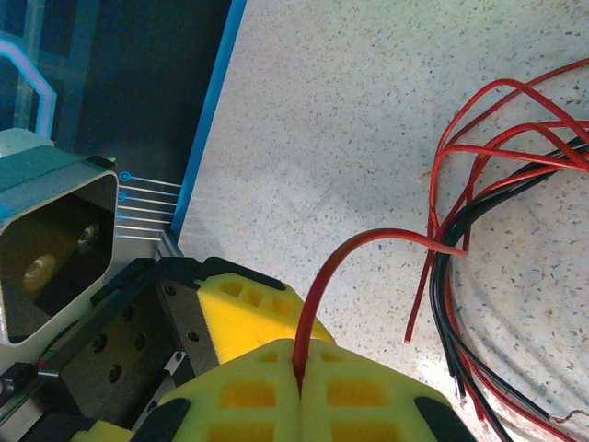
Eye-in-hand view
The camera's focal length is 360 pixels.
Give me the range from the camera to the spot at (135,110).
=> About 56.1 centimetres.
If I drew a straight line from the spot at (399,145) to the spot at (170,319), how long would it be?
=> That's roughly 19.8 centimetres.
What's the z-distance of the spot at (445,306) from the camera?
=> I'd estimate 21.7 centimetres.
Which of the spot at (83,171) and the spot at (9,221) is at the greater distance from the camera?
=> The spot at (83,171) is more distant.
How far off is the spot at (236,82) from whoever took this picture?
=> 49.7 centimetres.
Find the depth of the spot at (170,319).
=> That's 16.0 centimetres.
